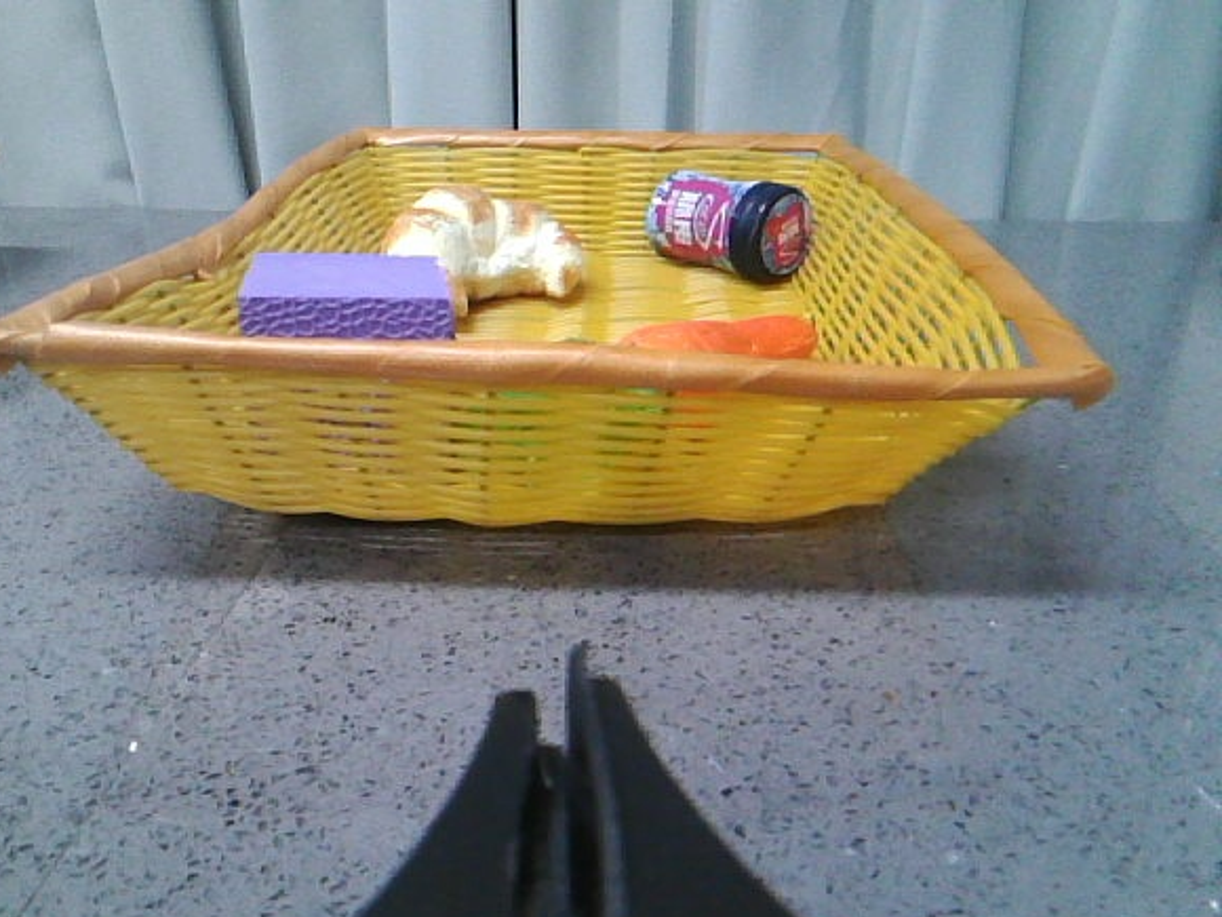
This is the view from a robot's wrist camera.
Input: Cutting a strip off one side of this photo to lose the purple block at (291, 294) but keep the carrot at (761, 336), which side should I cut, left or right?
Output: left
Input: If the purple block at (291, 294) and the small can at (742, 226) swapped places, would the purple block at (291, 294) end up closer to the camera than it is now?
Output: no
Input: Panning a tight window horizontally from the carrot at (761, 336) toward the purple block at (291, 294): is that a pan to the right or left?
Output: left
